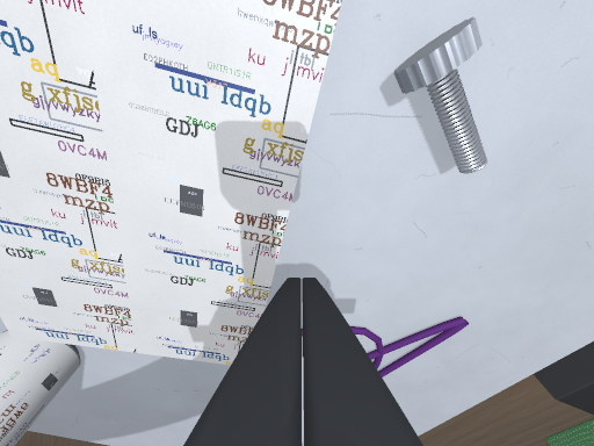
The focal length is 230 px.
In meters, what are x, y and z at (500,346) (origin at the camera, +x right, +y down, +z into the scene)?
(0.153, 0.093, 0.170)

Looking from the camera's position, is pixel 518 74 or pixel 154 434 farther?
pixel 154 434

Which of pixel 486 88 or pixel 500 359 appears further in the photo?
pixel 500 359

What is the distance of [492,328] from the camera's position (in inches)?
6.27

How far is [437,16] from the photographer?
0.262 feet

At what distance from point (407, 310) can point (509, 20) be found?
0.148 meters

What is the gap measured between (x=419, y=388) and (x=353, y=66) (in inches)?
9.75

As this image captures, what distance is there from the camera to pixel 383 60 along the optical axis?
0.086 meters

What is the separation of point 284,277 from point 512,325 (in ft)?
0.542

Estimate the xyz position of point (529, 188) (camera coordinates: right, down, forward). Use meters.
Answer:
(0.114, -0.017, 0.110)

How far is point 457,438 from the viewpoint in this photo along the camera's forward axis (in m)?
1.725

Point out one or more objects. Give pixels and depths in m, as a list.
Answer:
- book [151, 166]: 0.079 m
- bolt [448, 90]: 0.077 m

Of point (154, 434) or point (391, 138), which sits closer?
point (391, 138)

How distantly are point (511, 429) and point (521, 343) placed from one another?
8.184 feet

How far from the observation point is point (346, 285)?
0.139 meters

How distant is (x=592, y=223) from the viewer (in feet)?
0.393

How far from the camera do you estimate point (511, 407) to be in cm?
149.9

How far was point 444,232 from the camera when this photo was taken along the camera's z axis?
122 millimetres
